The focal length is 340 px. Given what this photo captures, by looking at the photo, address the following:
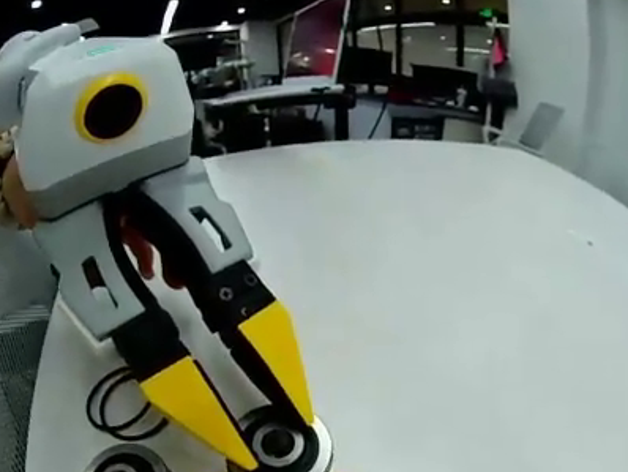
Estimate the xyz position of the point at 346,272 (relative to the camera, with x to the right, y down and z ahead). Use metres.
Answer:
(0.024, 0.026, 0.244)

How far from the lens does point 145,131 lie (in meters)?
0.110

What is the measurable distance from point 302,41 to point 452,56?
9.355 feet

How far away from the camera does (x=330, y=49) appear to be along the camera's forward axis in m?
0.622

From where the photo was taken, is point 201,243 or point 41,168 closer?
point 41,168

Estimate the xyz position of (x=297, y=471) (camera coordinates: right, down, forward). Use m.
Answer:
(-0.004, 0.082, 0.097)

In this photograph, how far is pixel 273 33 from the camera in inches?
175.25

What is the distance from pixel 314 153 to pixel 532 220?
361 mm

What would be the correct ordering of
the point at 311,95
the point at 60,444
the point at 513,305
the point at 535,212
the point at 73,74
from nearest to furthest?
1. the point at 73,74
2. the point at 60,444
3. the point at 513,305
4. the point at 535,212
5. the point at 311,95

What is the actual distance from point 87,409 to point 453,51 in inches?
144.36

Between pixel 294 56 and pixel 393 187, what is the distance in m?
0.595

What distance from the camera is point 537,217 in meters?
0.391

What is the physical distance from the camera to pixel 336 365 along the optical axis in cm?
16.6

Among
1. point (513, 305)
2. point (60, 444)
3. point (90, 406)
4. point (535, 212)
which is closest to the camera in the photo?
point (60, 444)

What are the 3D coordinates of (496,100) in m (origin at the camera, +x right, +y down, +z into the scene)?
(1.243, -0.995, 1.923)

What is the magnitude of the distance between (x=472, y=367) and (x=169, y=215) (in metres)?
0.175

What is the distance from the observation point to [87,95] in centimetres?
8.6

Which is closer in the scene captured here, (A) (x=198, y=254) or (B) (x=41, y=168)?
(B) (x=41, y=168)

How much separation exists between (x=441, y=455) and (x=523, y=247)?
261mm

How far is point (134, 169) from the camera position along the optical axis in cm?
11.9

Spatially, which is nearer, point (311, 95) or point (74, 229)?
point (74, 229)

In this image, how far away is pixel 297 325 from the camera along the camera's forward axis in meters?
0.192

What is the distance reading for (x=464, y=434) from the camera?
0.417 ft
